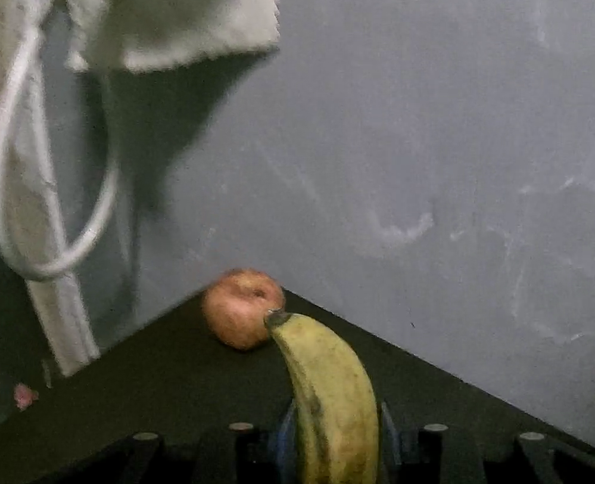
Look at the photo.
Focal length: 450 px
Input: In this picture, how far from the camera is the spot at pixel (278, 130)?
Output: 14.9 inches
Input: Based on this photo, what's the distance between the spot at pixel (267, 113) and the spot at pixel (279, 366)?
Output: 8.6 inches
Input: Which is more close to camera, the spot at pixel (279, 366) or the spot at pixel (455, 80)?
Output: the spot at pixel (455, 80)
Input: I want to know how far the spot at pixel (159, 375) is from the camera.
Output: 13.1 inches
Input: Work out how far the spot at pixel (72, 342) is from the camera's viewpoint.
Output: 25.2 inches
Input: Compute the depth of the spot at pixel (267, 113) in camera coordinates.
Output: 15.0 inches
